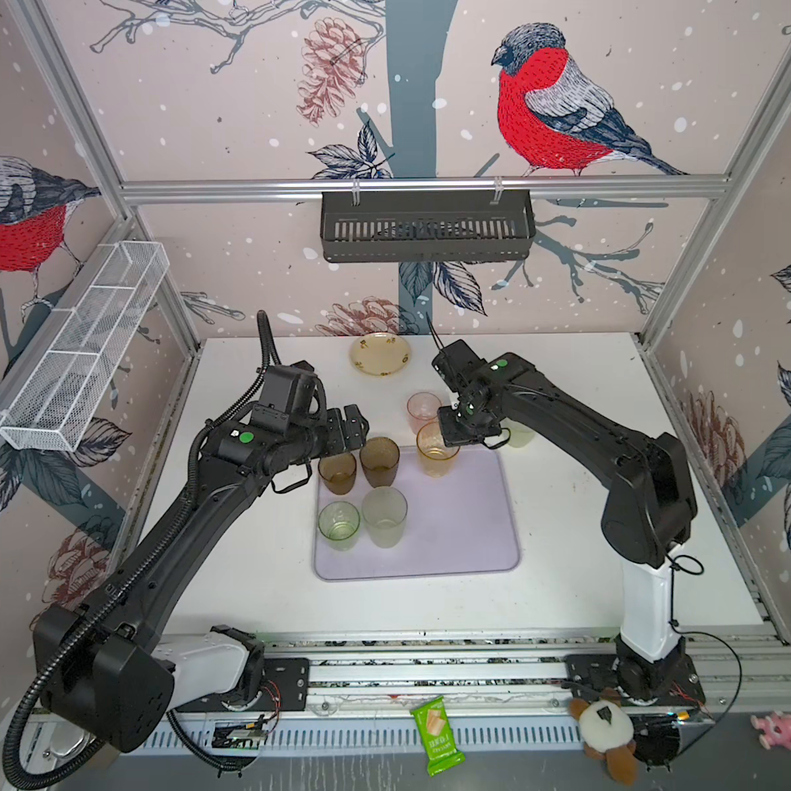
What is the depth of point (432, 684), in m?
0.755
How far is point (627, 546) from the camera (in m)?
0.534
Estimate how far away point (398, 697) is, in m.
0.736
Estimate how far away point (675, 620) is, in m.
0.603
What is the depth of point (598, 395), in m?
1.120
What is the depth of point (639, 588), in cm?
58.3
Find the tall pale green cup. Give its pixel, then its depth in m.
(385, 517), 0.907 m
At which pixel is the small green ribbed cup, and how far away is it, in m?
(339, 522), 0.905 m
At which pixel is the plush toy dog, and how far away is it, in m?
(606, 726), 0.681 m
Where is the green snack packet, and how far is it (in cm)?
(433, 723), 70.0 cm
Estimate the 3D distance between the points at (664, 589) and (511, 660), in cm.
31.8
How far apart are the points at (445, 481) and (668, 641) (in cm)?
44.9
